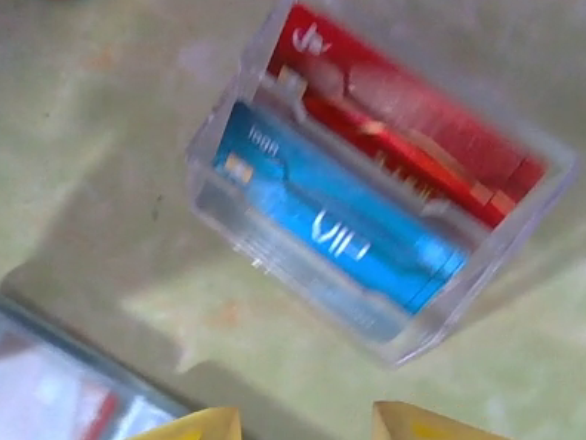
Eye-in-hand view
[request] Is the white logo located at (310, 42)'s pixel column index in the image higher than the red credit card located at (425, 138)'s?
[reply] no
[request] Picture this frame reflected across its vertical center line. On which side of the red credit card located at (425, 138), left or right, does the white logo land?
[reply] right
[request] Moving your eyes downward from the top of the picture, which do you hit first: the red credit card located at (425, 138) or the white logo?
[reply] the white logo
